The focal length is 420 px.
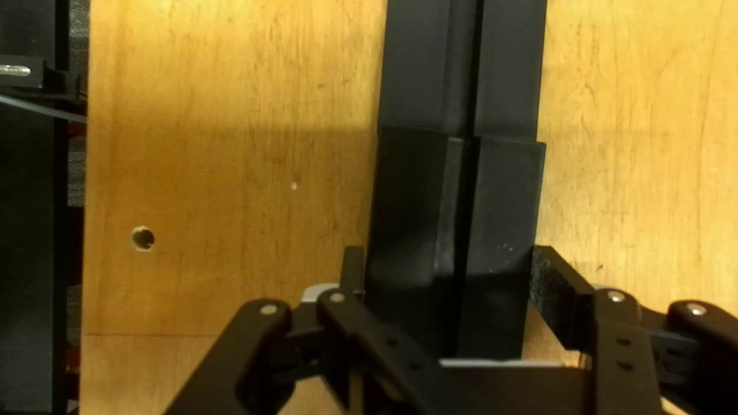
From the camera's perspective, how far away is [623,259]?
0.603 ft

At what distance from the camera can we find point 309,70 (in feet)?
0.595

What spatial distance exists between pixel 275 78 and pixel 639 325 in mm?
157

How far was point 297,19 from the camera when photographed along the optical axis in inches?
7.15

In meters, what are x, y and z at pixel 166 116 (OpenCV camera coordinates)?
(-0.087, -0.040, 0.180)

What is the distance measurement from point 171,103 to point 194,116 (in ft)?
0.037

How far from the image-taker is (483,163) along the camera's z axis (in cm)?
15.8

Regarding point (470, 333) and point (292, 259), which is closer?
point (470, 333)

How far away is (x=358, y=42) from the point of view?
18.2 centimetres

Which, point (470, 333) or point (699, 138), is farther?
point (699, 138)

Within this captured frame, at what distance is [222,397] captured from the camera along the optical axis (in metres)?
0.084

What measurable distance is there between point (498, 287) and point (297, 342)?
0.082 m

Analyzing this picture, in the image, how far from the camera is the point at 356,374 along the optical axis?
99 mm

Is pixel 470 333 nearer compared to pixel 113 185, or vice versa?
pixel 470 333

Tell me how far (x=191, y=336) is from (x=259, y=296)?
0.033 metres

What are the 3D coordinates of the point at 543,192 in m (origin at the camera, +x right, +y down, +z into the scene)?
(0.075, -0.008, 0.183)

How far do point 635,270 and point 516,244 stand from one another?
6.6 centimetres

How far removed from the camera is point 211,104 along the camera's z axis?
0.181 metres

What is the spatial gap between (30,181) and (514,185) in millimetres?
317

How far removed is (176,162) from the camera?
18.0cm

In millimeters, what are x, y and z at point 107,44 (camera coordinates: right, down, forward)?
(-112, -71, 180)
